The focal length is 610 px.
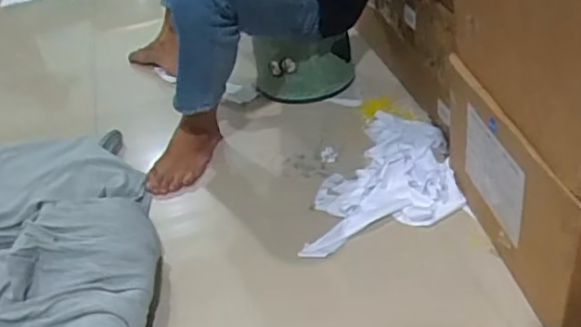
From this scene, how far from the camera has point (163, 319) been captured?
101.5cm

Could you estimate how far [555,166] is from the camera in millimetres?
770

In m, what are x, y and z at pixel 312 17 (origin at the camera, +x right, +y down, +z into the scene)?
(0.044, -0.296, 1.228)

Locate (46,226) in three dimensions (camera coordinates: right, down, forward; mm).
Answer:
(-393, 101, 979)

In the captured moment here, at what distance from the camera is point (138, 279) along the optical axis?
0.934 metres

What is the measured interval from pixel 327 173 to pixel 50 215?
0.528 metres

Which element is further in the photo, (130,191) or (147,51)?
(147,51)

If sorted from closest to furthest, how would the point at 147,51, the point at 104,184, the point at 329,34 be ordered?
the point at 104,184 < the point at 329,34 < the point at 147,51

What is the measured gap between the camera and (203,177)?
1243 mm

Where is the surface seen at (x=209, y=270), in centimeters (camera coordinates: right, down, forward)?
(-14.4, 19.0, 107.3)

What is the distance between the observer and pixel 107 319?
2.882ft

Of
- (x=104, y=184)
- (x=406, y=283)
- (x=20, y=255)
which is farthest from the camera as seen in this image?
(x=104, y=184)

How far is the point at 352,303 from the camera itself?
3.440ft

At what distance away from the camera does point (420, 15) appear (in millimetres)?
1192

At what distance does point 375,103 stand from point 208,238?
53.1cm

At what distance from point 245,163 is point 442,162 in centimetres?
39.9

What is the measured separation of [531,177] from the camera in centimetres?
81.4

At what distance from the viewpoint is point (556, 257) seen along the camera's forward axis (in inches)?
31.38

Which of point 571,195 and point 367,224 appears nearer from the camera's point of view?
point 571,195

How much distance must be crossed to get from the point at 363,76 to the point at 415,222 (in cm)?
48.7

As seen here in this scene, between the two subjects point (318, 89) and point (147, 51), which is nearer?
point (318, 89)

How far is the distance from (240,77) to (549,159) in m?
1.019

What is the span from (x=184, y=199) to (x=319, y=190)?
0.266 m
